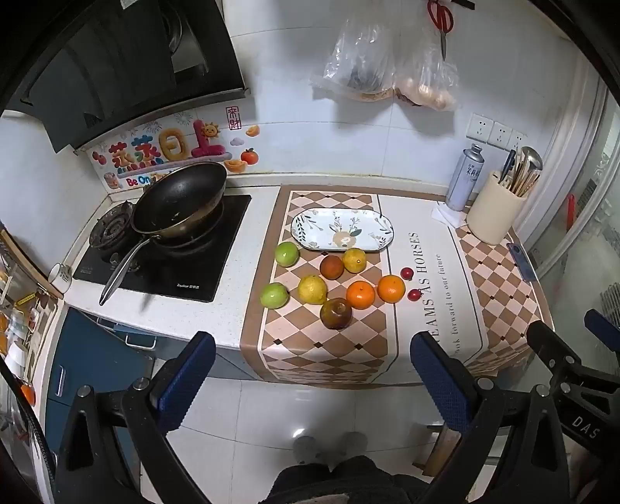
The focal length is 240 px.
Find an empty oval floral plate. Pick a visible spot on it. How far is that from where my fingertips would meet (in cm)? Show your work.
Where the fingertips would meet: at (311, 325), depth ≈ 13.1 cm
Empty oval floral plate: at (310, 225), depth ≈ 65.9 cm
Ahead = object depth - fingertip depth = 65.9 - 13.1 = 52.8 cm
Right of the fingertips ≈ -0.4 cm
Down from the fingertips ≈ -14.2 cm
Straight-line distance = sqrt(ahead^2 + right^2 + down^2) = sqrt(52.8^2 + (-0.4)^2 + (-14.2)^2) = 54.7 cm
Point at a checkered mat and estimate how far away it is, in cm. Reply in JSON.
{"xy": [310, 349], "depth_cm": 46.0}
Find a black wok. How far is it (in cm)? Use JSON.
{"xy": [179, 197], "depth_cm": 66.4}
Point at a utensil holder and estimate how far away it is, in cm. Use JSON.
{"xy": [494, 216], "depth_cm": 54.4}
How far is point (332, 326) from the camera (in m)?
0.458
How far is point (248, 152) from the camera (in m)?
0.705
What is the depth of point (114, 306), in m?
0.515
